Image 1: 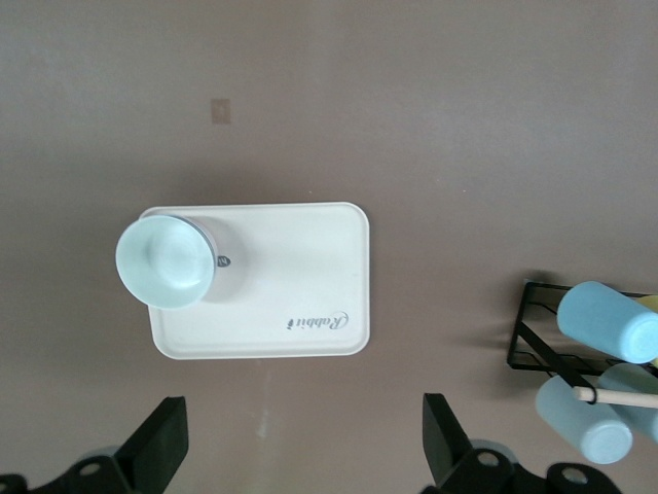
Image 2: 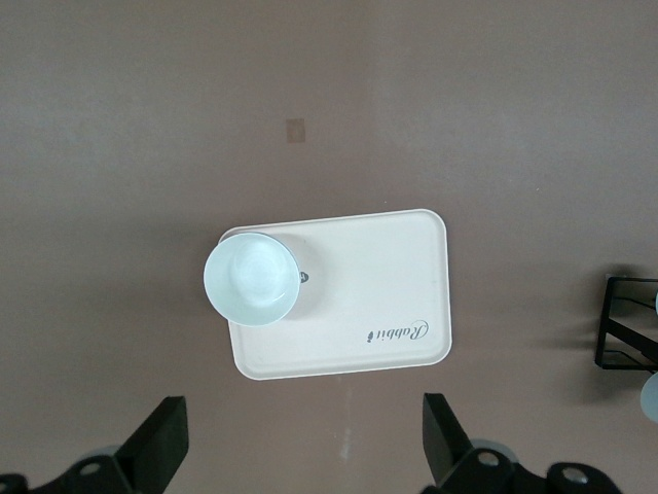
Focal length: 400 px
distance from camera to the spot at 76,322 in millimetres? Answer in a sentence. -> Relative to the camera, the spot at 76,322 sits at a depth of 564 mm.
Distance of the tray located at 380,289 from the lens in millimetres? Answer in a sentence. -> The range from the camera to the tray located at 380,289 is 547 mm.
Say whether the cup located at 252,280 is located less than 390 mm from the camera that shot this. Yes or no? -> no
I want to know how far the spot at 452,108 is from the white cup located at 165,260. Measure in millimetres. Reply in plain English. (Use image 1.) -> Straight-line distance, the spot at 452,108 to the white cup located at 165,260: 417 mm.
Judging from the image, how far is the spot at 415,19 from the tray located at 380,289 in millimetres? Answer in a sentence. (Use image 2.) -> The spot at 415,19 and the tray located at 380,289 sit about 345 mm from each other.
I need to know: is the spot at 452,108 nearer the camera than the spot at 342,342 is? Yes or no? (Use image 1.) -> yes
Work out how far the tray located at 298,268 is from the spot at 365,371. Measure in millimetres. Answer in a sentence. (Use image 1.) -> The estimated distance from the spot at 365,371 to the tray located at 298,268 is 186 mm.
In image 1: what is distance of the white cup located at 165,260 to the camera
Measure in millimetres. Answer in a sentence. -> From where the picture was taken, the white cup located at 165,260 is about 522 mm away.
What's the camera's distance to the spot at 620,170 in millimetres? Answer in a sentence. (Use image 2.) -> The z-distance from the camera to the spot at 620,170 is 515 mm.
